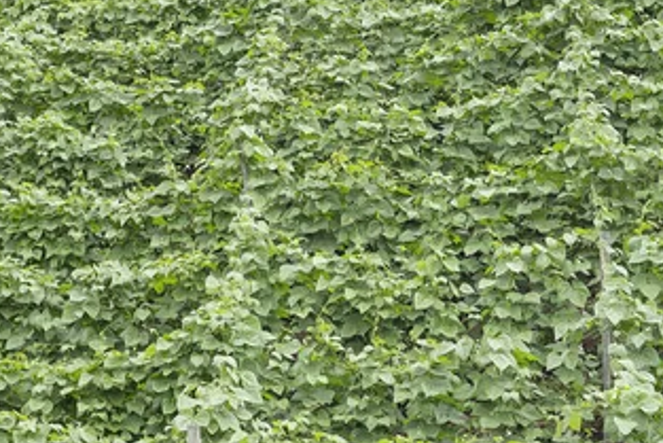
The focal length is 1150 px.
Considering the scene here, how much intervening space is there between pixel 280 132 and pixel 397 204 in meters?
1.37

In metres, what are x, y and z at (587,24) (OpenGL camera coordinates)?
(2.12, 1.63, -9.35)

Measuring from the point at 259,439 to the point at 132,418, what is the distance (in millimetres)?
1222

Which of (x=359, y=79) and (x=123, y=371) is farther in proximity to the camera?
(x=359, y=79)

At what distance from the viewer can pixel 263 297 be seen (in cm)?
717

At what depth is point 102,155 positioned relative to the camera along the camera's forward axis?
9.35 m

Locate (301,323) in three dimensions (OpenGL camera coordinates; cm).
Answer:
(-19, -67, -764)

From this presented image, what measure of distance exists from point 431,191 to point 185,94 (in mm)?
2919

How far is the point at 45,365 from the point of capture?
685cm

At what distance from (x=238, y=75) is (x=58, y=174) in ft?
5.68

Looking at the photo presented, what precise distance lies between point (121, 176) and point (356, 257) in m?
2.79

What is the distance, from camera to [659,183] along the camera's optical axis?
7.59 metres

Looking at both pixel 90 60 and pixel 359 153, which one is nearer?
pixel 359 153

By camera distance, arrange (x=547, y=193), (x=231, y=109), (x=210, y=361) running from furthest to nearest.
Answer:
1. (x=231, y=109)
2. (x=547, y=193)
3. (x=210, y=361)

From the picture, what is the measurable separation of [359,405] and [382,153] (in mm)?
2803

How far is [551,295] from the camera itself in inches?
283

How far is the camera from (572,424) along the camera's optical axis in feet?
19.3

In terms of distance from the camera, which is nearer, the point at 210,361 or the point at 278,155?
the point at 210,361

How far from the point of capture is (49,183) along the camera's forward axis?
29.5 feet

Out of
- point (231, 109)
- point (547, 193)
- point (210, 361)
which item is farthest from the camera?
point (231, 109)

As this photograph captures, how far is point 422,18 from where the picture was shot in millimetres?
10337

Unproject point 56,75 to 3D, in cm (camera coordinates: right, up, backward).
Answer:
(-241, 128, -1021)

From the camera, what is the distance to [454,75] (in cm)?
953
